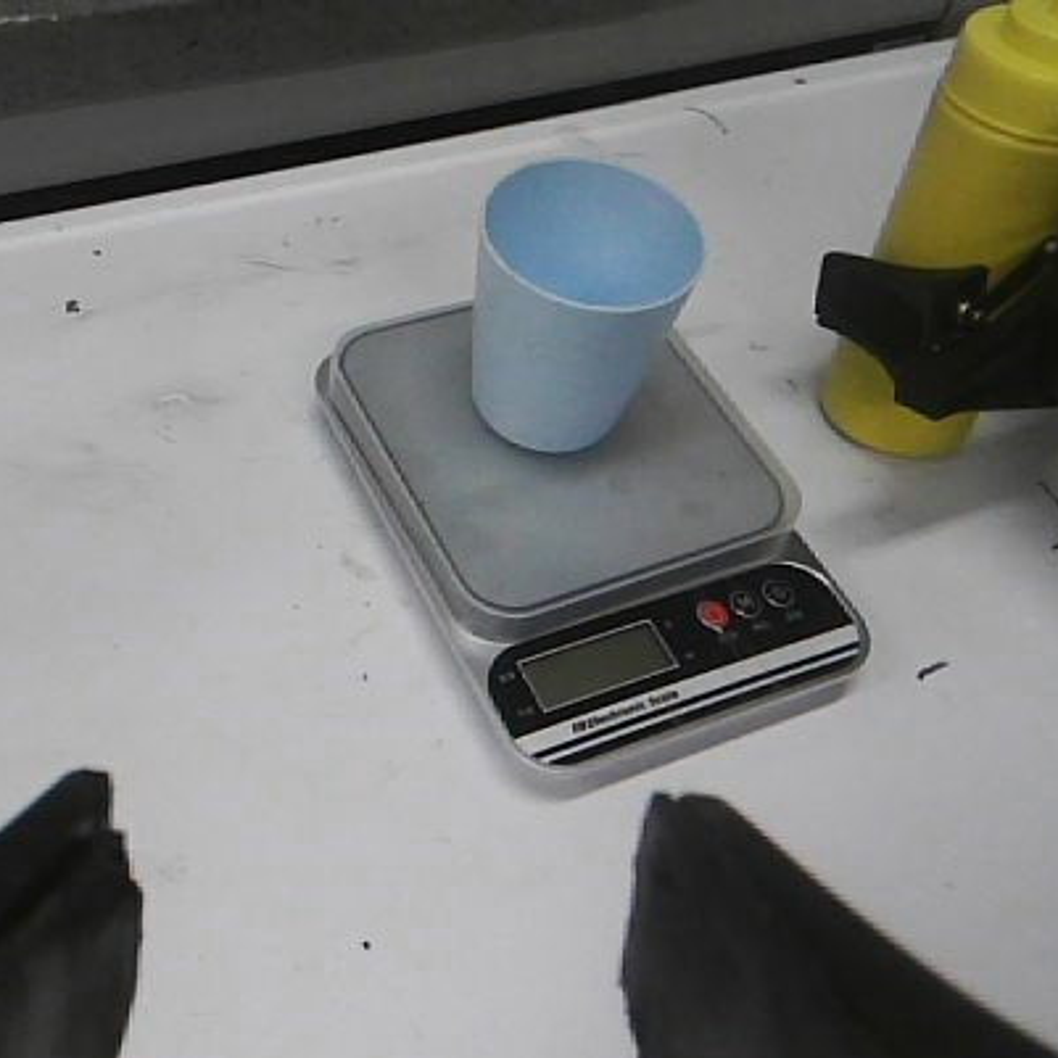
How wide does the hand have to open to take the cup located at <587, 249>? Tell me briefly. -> Around 6.7 centimetres, I'd say.
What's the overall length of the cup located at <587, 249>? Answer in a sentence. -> I'd guess 9.9 centimetres.
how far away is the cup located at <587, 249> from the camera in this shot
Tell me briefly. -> Roughly 45.8 centimetres.
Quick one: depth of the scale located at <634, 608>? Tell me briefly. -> 46.1 centimetres, roughly.
